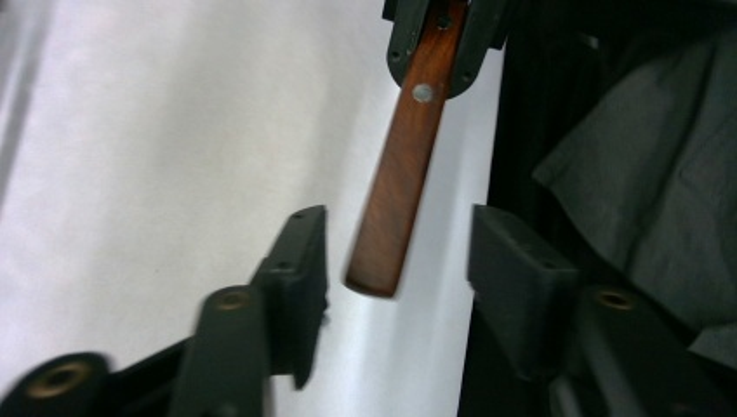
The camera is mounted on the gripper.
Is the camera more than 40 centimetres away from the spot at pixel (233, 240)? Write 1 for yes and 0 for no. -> 0
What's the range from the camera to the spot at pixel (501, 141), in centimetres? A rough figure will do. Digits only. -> 23
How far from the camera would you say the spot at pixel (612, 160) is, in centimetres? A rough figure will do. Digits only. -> 23
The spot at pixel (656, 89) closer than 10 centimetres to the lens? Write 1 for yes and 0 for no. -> 0
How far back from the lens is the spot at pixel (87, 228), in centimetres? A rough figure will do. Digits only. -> 17
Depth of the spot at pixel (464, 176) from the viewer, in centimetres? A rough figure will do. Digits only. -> 18
